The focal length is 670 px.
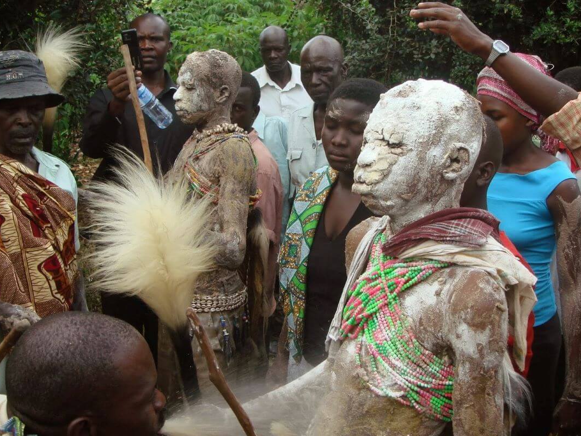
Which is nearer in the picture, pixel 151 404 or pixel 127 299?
pixel 151 404

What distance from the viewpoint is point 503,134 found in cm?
322

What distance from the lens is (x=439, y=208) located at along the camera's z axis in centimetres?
210

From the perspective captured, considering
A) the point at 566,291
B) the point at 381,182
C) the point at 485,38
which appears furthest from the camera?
the point at 566,291

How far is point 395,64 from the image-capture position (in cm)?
772

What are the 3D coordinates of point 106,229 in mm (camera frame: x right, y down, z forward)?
(-874, 56, 3189)

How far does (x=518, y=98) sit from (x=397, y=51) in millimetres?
4650

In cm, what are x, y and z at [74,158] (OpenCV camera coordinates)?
(-216, -60, 669)

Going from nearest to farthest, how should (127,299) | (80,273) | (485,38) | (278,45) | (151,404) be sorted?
(151,404)
(485,38)
(80,273)
(127,299)
(278,45)

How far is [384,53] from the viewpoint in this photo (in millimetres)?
7648

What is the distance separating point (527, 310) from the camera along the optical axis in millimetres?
1994

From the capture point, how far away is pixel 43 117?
3.47 metres

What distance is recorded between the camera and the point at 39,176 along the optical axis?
3.29 meters

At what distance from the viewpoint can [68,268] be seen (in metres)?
3.38

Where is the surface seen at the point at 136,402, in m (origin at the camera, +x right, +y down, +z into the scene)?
(-0.38, 0.46, 1.68)

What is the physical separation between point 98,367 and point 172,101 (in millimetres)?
3475

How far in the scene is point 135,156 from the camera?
3.66 meters

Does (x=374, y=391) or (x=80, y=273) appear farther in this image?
(x=80, y=273)

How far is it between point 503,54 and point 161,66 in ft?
10.2

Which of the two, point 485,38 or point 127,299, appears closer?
point 485,38

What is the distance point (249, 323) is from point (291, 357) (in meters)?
0.71

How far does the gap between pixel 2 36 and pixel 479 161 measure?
3.78 metres

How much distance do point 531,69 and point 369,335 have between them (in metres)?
1.24
